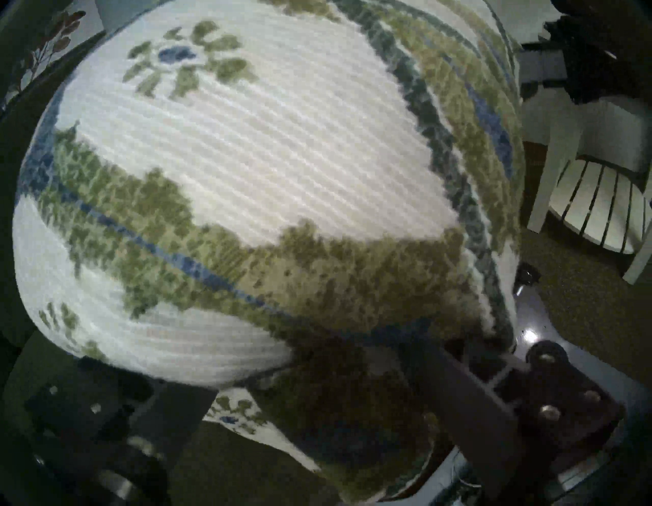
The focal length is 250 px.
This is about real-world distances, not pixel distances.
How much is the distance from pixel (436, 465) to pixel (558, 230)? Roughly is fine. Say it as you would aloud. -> thirty-three inches
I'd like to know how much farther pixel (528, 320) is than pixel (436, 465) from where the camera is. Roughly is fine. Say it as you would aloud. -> four inches
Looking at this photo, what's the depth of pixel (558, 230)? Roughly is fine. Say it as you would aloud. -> twenty-nine inches
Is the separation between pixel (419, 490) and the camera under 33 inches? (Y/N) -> Y
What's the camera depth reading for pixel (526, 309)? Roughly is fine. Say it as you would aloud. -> twenty-one inches
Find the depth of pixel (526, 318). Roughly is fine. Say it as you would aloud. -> twenty-one inches
